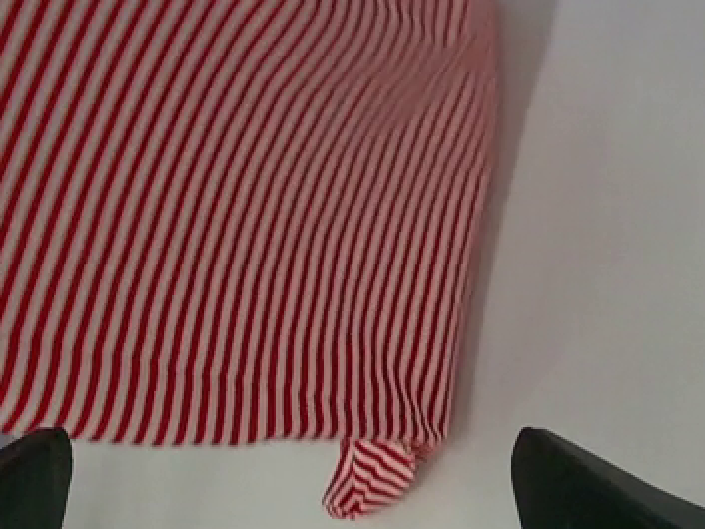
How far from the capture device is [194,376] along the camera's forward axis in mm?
337

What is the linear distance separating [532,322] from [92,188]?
296 mm

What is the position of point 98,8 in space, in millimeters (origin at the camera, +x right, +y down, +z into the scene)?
(-94, -94, 292)

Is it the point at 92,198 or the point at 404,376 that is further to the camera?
the point at 404,376

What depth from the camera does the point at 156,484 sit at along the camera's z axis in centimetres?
68.3

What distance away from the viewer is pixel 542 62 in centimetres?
55.5

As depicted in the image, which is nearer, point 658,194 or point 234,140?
point 234,140

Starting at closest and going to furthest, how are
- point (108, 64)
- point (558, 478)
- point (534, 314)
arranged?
point (558, 478)
point (108, 64)
point (534, 314)

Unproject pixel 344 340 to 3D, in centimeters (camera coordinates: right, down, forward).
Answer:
(-0.5, 4.0, 41.3)

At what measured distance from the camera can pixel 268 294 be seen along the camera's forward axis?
37.1cm

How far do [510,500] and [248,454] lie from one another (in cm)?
23.5

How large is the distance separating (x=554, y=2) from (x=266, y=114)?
291 millimetres

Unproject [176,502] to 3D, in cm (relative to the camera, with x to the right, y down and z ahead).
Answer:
(-15.3, 20.6, 65.6)

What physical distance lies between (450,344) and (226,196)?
0.188m

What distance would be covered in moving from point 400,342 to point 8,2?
26.5 centimetres

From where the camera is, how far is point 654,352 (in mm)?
440

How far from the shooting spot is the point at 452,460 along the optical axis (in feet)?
1.635

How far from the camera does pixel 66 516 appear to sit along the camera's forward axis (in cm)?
75.8

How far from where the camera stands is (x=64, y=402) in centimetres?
29.1

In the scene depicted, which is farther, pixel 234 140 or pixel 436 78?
pixel 436 78

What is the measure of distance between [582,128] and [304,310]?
0.238m

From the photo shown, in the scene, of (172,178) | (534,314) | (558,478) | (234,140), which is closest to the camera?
(558,478)

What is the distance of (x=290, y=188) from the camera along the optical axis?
38.0 centimetres
